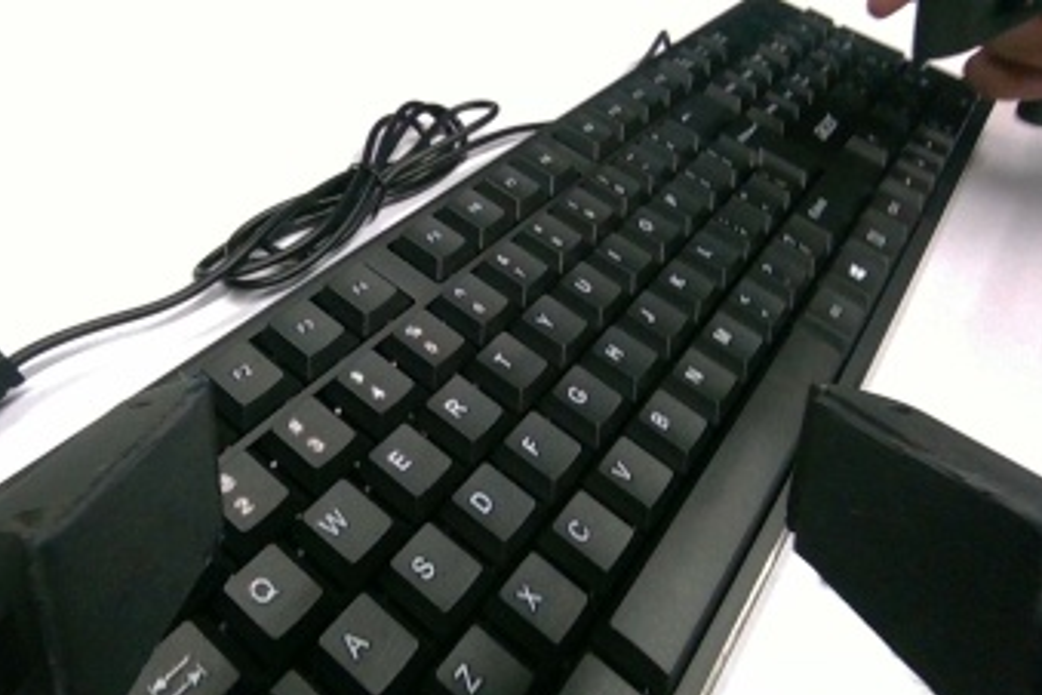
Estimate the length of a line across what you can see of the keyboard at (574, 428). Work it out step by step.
True size ≈ 12.7 cm
Edge pixels: (293, 290), (778, 529)
Size in the image = √((778 − 293)² + (529 − 290)²) = 541 px
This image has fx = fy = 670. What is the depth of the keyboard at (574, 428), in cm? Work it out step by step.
Distance = focal length × true size / size in the image = 670 × 12.7 / 541 = 15.7 cm
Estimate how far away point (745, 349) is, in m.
0.176
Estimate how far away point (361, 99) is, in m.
0.266
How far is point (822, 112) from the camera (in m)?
0.277
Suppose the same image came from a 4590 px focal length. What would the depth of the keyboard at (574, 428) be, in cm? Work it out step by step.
Distance = focal length × true size / size in the image = 4590 × 12.7 / 541 = 107.8 cm
